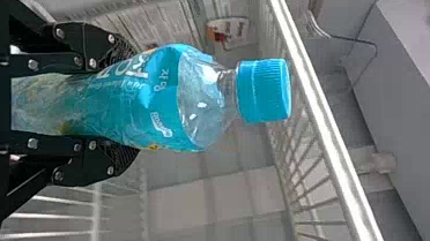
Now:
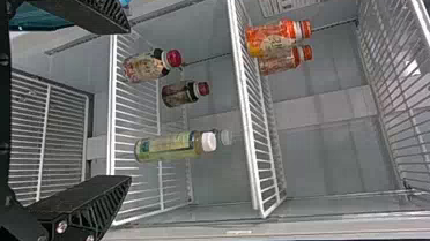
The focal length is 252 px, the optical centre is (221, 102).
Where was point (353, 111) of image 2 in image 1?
[255, 203]
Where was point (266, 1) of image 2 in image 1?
hidden
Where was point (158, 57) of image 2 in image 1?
out of view
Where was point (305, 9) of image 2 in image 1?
hidden
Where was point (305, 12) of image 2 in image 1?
hidden
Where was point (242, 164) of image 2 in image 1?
out of view
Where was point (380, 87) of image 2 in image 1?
[286, 172]
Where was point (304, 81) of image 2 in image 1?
[195, 157]
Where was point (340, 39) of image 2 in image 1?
hidden
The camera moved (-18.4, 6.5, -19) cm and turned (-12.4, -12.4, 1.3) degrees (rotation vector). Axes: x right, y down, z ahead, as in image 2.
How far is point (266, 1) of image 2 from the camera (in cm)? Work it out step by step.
In image 1: hidden, so can't triangulate
Depth ≈ 60.3 cm
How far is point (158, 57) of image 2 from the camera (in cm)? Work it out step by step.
In image 1: out of view, so can't triangulate
Depth ≈ 54.6 cm
